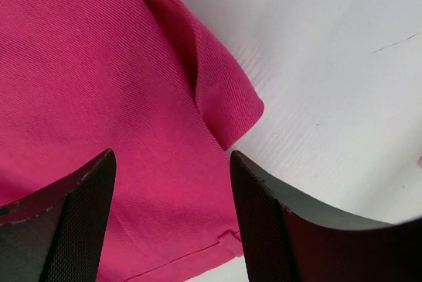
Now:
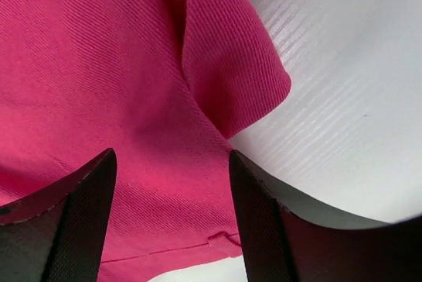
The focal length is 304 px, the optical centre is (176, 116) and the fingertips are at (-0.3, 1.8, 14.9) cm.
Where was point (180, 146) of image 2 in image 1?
[192, 159]
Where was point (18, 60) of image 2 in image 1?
[72, 107]
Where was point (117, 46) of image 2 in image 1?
[148, 90]
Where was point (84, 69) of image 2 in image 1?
[124, 107]
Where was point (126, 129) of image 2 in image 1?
[151, 151]
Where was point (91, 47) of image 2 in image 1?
[130, 91]
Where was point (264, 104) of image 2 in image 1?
[247, 122]
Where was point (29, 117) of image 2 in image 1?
[77, 149]
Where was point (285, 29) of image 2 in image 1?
[254, 70]
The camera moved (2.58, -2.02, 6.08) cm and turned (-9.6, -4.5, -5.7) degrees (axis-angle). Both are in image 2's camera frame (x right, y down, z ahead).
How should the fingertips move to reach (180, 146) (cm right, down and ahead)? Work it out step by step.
In image 1: (192, 159)
Lens distortion: small
With the camera's turn undone = (192, 159) rotated by (9.6, 4.5, 5.7) degrees = (214, 111)
Shift in y = 111 − 146 = -35 px
Pixels from centre = 111 − 116 = -5 px
Depth = (focal length × move down − pixels from centre × move ahead) / shift = (304 × (-2.02) − (-5) × 6.08) / (-35) = (-614.08 − (-30.4)) / (-35) = -583.68 / (-35) = 16.7 cm
Right of the camera = (x − centre x) × depth / focal length = (180 − 176) × 16.7 / 304 = 0.2 cm
Down from the camera = (y − centre y) × depth / focal length = (146 − 116) × 16.7 / 304 = 1.6 cm
Offset = (right, down, depth) − fingertips = (0.2, 1.6, 16.7) − (-0.3, 1.8, 14.9) = (0.5, -0.2, 1.8) cm
Would closing now pinch that exact spot? maybe
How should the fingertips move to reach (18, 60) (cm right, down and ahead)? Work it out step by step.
In image 1: (72, 107)
Lens distortion: small
With the camera's turn undone = (72, 107) rotated by (9.6, 4.5, 5.7) degrees = (100, 47)
Shift in x = 100 − 18 = 82 px
Pixels from centre = 100 − 176 = -76 px
Depth = (focal length × move right − pixels from centre × move ahead) / shift = (304 × 2.58 − (-76) × 6.08) / 82 = (784.32 − (-462.08)) / 82 = 1246.4 / 82 = 15.2 cm
Right of the camera = (x − centre x) × depth / focal length = (18 − 176) × 15.2 / 304 = -7.9 cm
Down from the camera = (y − centre y) × depth / focal length = (60 − 116) × 15.2 / 304 = -2.8 cm
Offset = (right, down, depth) − fingertips = (-7.9, -2.8, 15.2) − (-0.3, 1.8, 14.9) = (-7.6, -4.6, 0.3) cm
Would closing now pinch that exact spot? no
